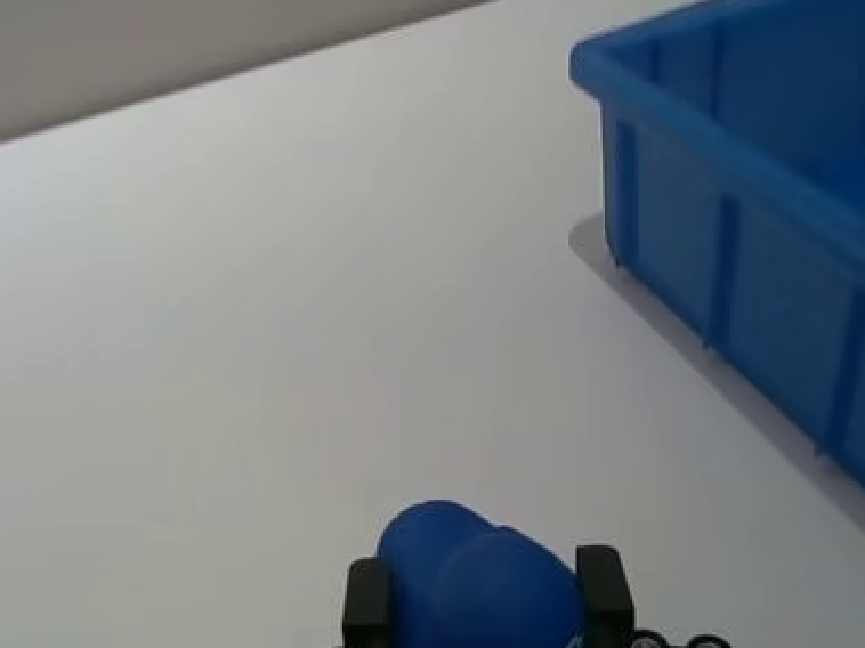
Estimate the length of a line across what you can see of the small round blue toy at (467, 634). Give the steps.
Physical size ≈ 3.4 cm
Edge pixels: (395, 641), (583, 623)
Size in pixels = √((583 - 395)² + (641 - 623)²) = 189 px
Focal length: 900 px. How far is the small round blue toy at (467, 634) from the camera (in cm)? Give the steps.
Distance = focal length × physical size / size in pixels = 900 × 3.4 / 189 = 16.2 cm
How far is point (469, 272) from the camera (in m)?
0.302
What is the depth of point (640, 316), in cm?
27.8
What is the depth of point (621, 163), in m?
0.262
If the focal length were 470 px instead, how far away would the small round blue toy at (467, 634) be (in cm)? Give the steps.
Distance = focal length × physical size / size in pixels = 470 × 3.4 / 189 = 8.5 cm
